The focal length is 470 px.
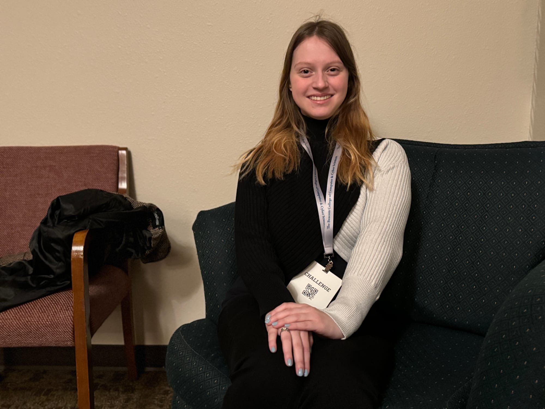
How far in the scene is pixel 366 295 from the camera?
1190 millimetres

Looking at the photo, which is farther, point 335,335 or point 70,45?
point 70,45

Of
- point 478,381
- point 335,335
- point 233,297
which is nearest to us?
point 478,381

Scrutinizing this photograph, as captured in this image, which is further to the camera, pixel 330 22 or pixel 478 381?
pixel 330 22

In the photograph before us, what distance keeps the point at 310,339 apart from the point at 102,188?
1.21 metres

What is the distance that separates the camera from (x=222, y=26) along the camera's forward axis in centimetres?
189

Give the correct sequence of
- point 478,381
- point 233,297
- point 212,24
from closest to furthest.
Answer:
point 478,381 → point 233,297 → point 212,24

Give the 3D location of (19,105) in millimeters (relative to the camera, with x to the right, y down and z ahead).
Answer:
(-1092, -428, 2010)

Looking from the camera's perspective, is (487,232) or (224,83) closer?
(487,232)

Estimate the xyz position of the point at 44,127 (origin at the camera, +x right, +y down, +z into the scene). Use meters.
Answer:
(-0.99, -0.33, 2.02)

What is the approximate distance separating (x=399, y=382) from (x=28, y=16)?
196 centimetres

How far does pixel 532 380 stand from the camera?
0.82m

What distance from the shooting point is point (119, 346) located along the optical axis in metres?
2.16

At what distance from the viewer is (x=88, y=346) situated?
146cm

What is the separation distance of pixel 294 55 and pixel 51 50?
114 centimetres

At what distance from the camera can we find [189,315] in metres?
2.15

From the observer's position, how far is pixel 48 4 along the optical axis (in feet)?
6.30

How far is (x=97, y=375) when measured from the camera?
2.08m

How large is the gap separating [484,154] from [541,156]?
0.52 feet

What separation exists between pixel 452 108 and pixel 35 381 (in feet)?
6.98

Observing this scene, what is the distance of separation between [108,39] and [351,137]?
3.80 ft

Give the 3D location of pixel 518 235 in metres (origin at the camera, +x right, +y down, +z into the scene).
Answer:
(0.70, 0.09, 1.33)

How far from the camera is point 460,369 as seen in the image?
44.5 inches
